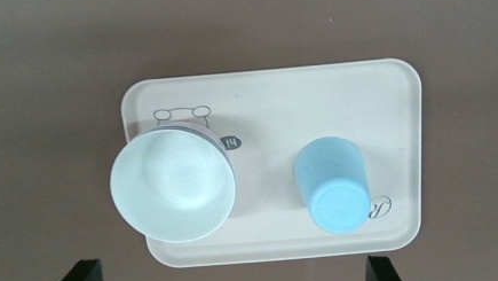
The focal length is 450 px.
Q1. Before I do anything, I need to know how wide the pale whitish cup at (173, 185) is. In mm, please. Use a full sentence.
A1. The breadth of the pale whitish cup at (173, 185) is about 119 mm.

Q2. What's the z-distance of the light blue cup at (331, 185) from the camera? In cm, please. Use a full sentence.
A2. In this image, the depth of the light blue cup at (331, 185) is roughly 39.7 cm.

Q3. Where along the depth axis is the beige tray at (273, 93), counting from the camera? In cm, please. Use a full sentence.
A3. The depth of the beige tray at (273, 93) is 45.8 cm.

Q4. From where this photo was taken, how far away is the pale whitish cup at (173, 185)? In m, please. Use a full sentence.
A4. Measured from the camera, the pale whitish cup at (173, 185) is 0.469 m away.

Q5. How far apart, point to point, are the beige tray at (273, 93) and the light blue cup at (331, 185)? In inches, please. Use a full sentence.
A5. Measured point to point, the beige tray at (273, 93) and the light blue cup at (331, 185) are 4.5 in apart.

